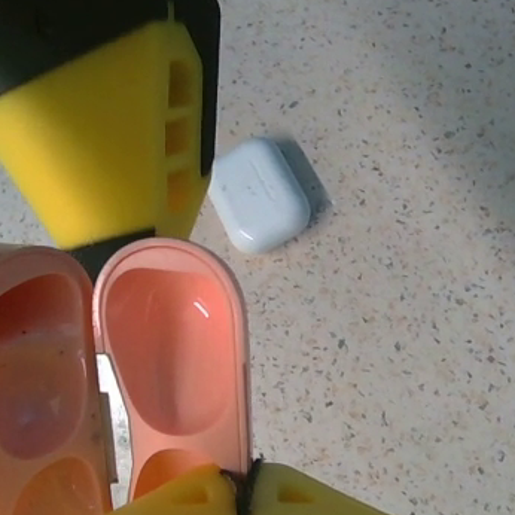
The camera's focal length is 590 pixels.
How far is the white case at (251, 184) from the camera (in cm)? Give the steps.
True size ≈ 5.5 cm
Endpoints: (234, 150), (280, 243)
Size in pixels = √((280 − 234)² + (243 − 150)²) = 104 px
Depth = focal length × true size / size in pixels = 590 × 5.5 / 104 = 31.2 cm
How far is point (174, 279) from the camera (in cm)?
8.4
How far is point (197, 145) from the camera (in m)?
0.130
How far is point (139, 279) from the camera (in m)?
0.084
